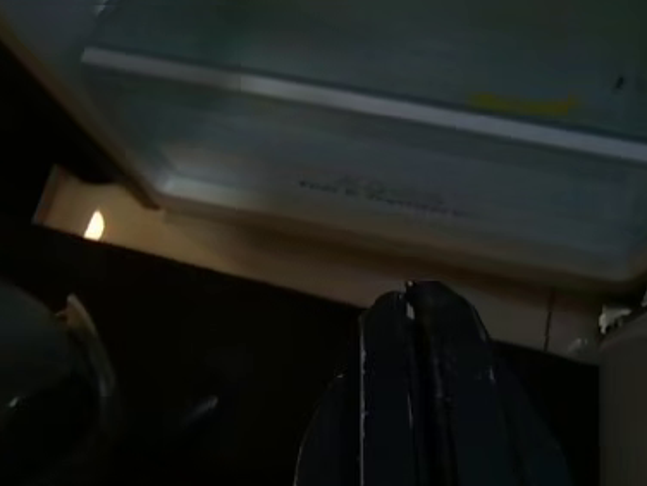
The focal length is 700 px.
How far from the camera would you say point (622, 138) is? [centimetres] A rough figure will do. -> About 49 cm.
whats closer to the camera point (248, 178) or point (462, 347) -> Point (462, 347) is in front.
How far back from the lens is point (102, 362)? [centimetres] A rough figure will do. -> Roughly 46 cm.
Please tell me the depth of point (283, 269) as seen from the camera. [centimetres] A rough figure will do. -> Roughly 79 cm from the viewpoint.
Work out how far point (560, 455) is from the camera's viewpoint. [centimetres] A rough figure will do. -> It's about 8 cm away.
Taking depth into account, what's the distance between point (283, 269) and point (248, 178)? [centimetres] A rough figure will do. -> They're about 13 cm apart.
